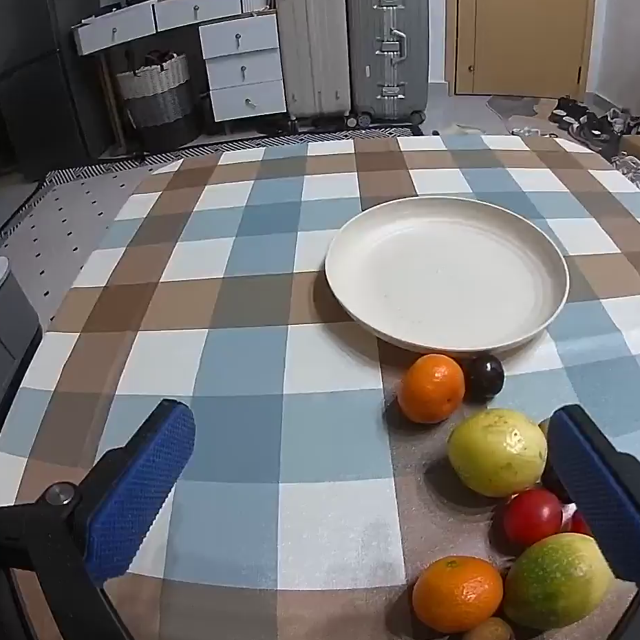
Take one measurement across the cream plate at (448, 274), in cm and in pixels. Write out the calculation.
True span: about 19.8 cm
Edges: (324, 264), (569, 285)
Span in the image = sqrt((569 - 324)^2 + (285 - 264)^2) = 246 px
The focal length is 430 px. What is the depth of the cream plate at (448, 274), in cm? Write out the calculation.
Distance = focal length * true span / span in the image = 430 * 19.8 / 246 = 34.6 cm
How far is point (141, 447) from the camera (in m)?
0.08
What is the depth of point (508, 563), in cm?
17.9
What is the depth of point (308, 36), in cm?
157.0
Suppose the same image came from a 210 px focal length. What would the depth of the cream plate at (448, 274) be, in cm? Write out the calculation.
Distance = focal length * true span / span in the image = 210 * 19.8 / 246 = 16.9 cm
